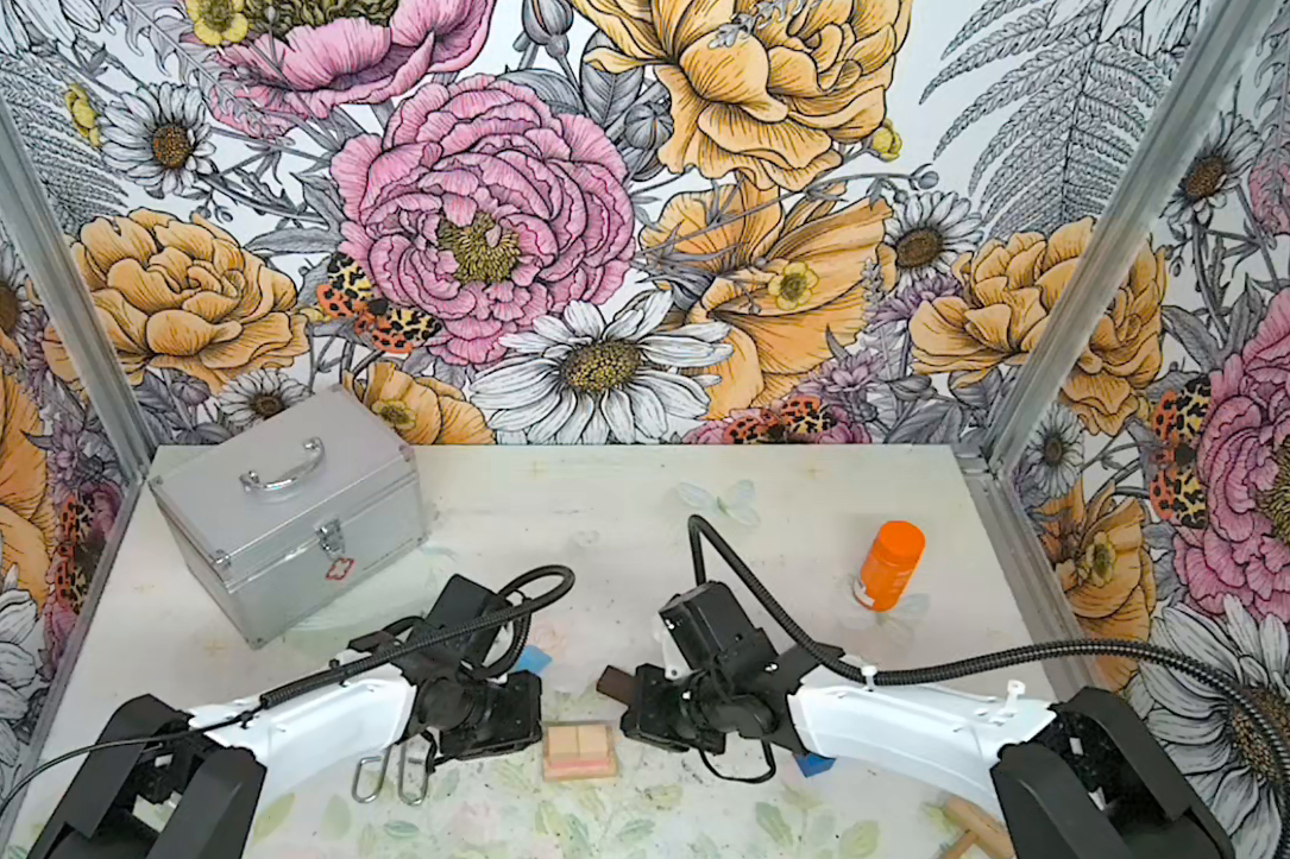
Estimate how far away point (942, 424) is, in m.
1.265
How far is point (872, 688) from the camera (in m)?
0.613
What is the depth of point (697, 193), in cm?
99.2
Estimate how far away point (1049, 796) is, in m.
0.473
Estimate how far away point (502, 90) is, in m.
0.902
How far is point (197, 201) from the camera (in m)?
0.982
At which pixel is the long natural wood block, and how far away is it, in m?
(551, 769), 0.931 m
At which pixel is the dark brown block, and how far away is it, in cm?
(612, 681), 99.3 cm
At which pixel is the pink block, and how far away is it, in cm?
(557, 764), 93.3 cm
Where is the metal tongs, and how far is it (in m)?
(415, 755), 0.945 m
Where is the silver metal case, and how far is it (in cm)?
(291, 511), 95.7 cm
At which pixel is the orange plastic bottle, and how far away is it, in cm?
(897, 549), 101.4 cm
